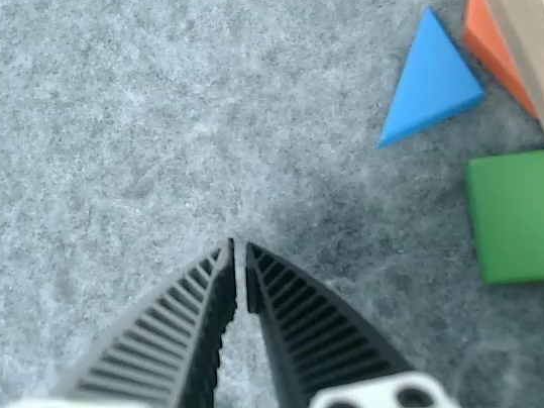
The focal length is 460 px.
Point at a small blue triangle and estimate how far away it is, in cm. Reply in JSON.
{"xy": [438, 87], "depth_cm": 12.8}
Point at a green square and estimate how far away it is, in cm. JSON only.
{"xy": [532, 233], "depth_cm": 11.0}
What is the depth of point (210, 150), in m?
0.150
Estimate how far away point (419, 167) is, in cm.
13.3
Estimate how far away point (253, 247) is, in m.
0.122
